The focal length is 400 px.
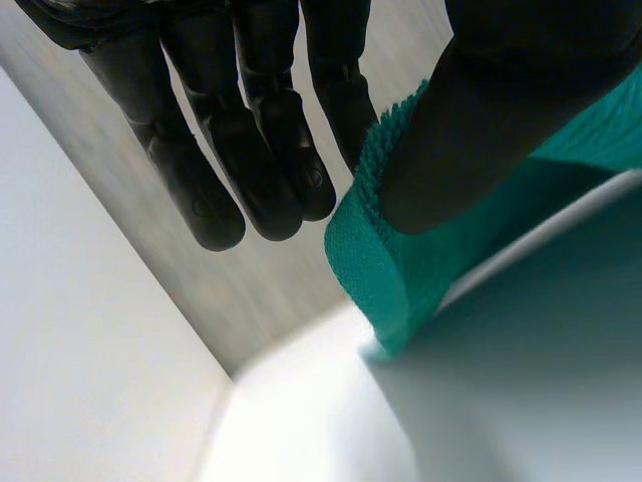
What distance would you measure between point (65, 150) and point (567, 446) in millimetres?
683

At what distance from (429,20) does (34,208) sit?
0.58 metres

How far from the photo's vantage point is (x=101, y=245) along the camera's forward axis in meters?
0.53

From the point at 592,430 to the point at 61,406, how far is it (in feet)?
1.28

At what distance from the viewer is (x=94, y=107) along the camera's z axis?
0.57m

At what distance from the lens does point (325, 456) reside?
327 mm

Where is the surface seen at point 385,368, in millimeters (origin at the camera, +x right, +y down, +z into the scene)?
(63, 123, 391)

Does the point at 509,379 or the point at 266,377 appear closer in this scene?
the point at 509,379

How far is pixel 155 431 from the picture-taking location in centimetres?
41.6

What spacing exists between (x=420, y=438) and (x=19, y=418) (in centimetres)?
30.1

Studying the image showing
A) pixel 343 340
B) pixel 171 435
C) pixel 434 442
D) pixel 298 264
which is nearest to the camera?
pixel 434 442

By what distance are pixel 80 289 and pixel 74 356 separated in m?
0.09

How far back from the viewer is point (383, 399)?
34.8 cm

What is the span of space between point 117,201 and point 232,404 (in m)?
0.35

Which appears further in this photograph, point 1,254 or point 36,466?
point 1,254

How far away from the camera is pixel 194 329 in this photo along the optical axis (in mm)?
639

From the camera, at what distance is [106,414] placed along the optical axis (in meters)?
0.37

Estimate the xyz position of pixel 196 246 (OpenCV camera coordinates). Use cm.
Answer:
(-19.7, 0.3, 61.6)

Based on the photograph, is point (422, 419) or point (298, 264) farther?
point (298, 264)

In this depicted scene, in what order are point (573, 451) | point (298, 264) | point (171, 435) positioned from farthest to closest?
point (298, 264), point (171, 435), point (573, 451)

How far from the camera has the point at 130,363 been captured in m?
0.45

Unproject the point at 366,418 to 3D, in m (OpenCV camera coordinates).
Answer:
(0.039, 0.151, 0.340)

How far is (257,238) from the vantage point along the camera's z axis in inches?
24.28
